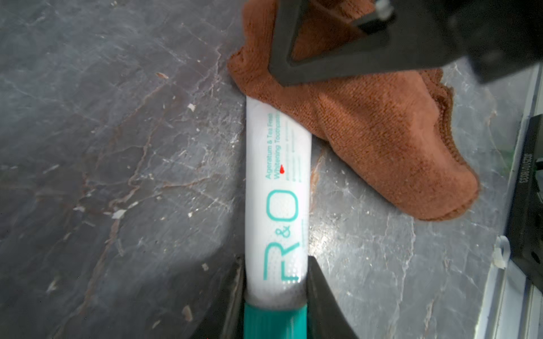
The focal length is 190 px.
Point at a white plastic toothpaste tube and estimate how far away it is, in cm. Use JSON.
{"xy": [278, 138], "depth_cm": 10.0}
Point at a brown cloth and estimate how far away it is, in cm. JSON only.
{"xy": [381, 117], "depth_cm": 10.4}
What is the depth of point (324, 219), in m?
0.12
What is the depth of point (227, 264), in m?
0.10
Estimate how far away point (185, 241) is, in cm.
9.6
